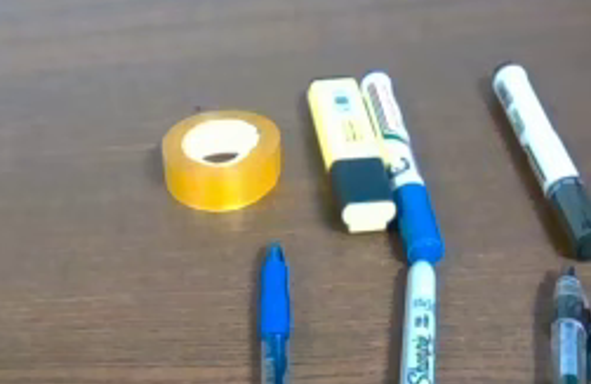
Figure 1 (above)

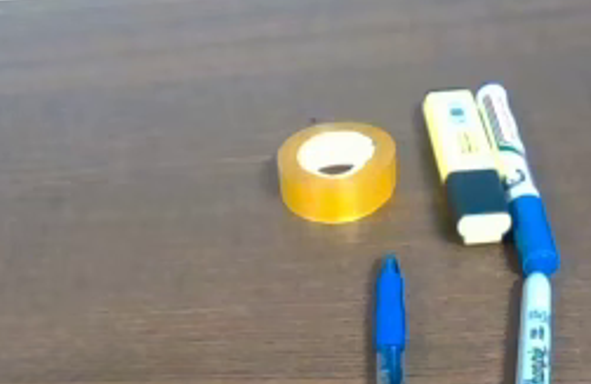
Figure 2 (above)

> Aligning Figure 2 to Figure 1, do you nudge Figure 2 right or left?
left
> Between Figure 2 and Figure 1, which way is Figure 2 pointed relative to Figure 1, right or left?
left
